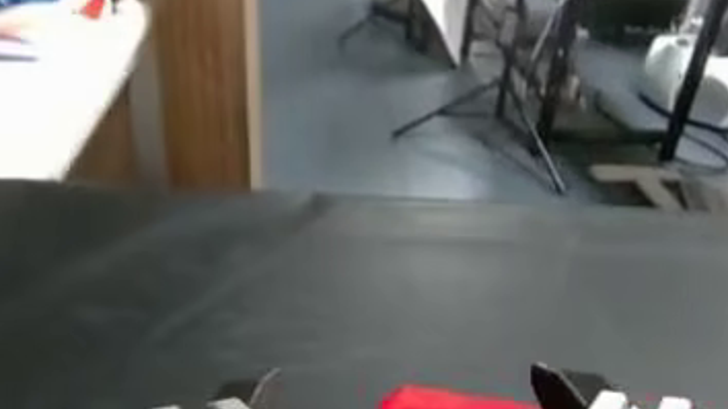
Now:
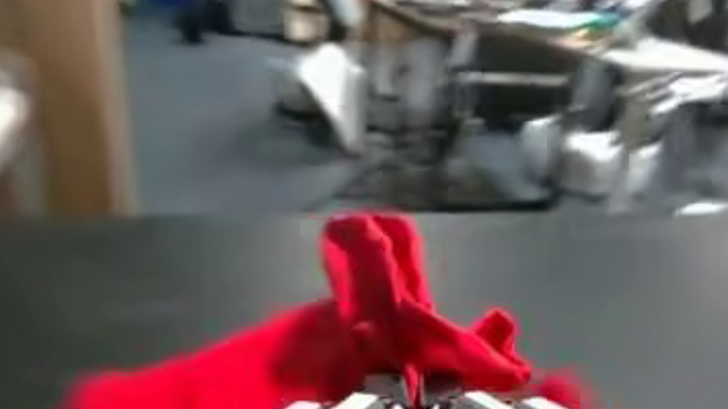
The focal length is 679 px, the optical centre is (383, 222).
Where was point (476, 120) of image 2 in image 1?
[584, 31]
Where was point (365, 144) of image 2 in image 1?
[467, 55]
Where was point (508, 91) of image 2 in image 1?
[626, 1]
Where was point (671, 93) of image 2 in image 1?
out of view
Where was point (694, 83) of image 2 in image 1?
out of view
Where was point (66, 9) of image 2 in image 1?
out of view
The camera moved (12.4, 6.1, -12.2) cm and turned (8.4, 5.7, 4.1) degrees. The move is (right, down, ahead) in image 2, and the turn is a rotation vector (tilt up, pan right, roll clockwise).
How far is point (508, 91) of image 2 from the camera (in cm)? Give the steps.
Match in image 1: (626, 1)
Lens distortion: small
Without the rotation = (626, 1) rotated by (-8.4, -5.7, -4.1) degrees = (533, 98)
Shift in x = 533 - 508 = 25 px
Pixels from centre = 533 - 383 = 150 px
Depth = (focal length * move right - pixels from centre * move ahead) / shift = (679 * 12.4 - 150 * (-12.2)) / 25 = (8419.6 - (-1830)) / 25 = 10249.6 / 25 = 410.0 cm
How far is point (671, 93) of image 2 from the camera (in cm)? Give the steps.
Match in image 1: out of view, so can't triangulate
Depth by eye ≈ 199.9 cm
